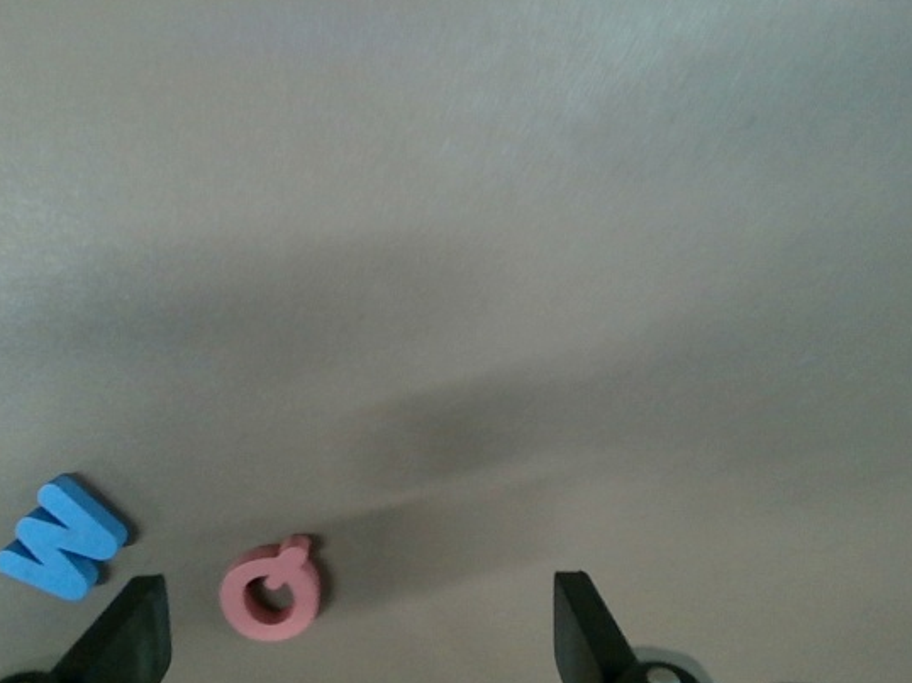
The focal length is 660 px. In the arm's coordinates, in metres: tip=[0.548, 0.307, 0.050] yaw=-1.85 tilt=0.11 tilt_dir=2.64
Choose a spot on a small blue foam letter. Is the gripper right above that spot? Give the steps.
Small blue foam letter: at (72, 534)
Going straight down, the gripper lands at: (375, 486)
Offset right in the image ≈ -0.100 m
Offset up in the image ≈ -0.013 m
Image right, in the arm's axes = (cos(yaw), sin(yaw)) = (cos(-1.85), sin(-1.85)) = (-0.276, -0.961)
Image up, in the arm's axes = (-sin(yaw), cos(yaw)) = (0.961, -0.276)
Move = offset right · image right + offset up · image up = -0.100 · (-0.276, -0.961) + (-0.013) · (0.961, -0.276) = (0.015, 0.100) m
Goal = tip + move = (0.548, 0.307) + (0.015, 0.100) = (0.563, 0.407) m
Length of the move = √(0.015² + 0.100²) = 0.101 m
Lined up (within 0.02 m)? 0.101 ≥ 0.02, so no
